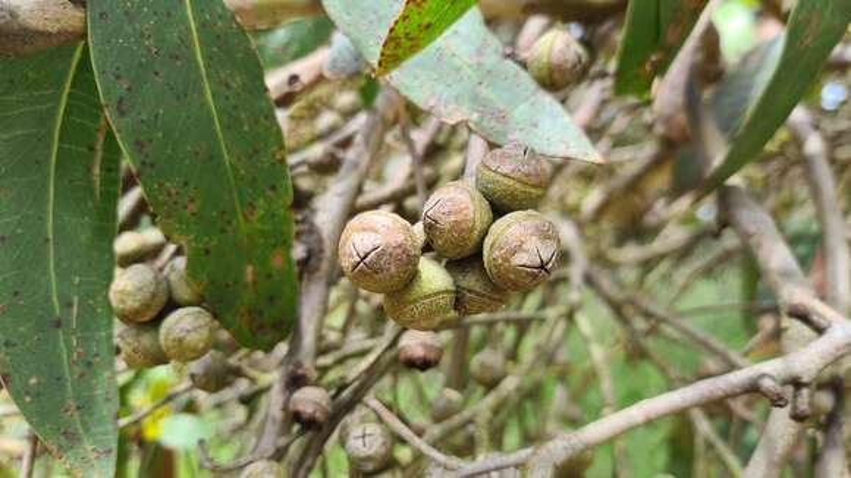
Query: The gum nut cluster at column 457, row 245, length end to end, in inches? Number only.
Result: 1.2
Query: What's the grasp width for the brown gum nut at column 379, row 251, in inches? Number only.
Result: 0.5
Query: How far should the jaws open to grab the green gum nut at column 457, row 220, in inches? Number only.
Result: 0.5
